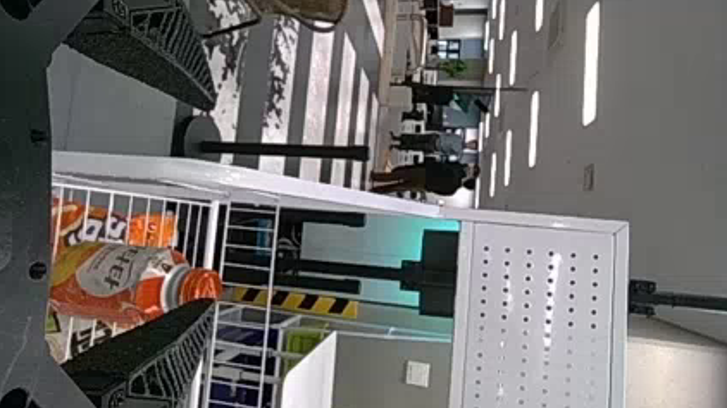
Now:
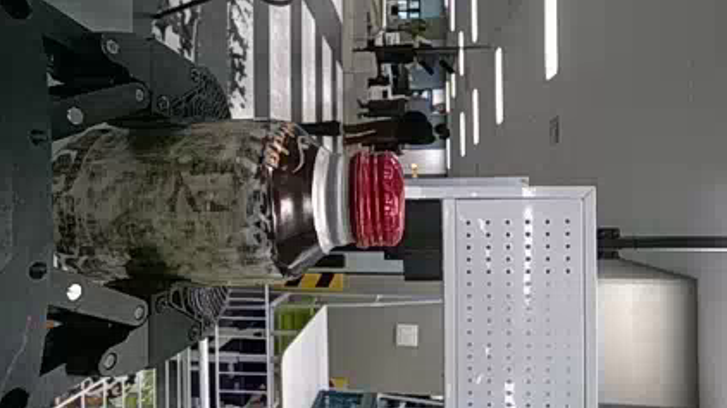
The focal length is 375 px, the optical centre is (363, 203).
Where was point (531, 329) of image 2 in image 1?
[549, 375]
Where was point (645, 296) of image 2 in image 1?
[678, 362]
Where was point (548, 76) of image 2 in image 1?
[585, 122]
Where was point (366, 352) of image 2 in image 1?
[373, 386]
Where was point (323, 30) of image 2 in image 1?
[362, 63]
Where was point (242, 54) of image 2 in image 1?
[282, 77]
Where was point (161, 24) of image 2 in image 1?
[210, 44]
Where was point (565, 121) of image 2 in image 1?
[601, 168]
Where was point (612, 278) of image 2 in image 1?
[645, 336]
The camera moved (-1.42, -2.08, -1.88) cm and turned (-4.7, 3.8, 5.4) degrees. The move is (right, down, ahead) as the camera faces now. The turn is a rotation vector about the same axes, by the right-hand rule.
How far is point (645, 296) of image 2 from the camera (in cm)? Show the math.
Same point in image 1: (678, 362)
Lens distortion: small
Corrected for the turn = (678, 362) rotated by (4.7, -3.8, -5.4) degrees = (641, 293)
Parallax in x = 641 - 645 = -4 px, too small to triangulate
Depth by eye ≈ 197.0 cm
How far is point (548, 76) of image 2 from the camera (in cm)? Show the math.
Same point in image 1: (585, 122)
Lens distortion: small
Corrected for the turn = (585, 122) rotated by (4.7, -3.8, -5.4) degrees = (548, 73)
Parallax in y = 73 - 76 = -3 px, too small to triangulate
Depth by eye ≈ 409.0 cm
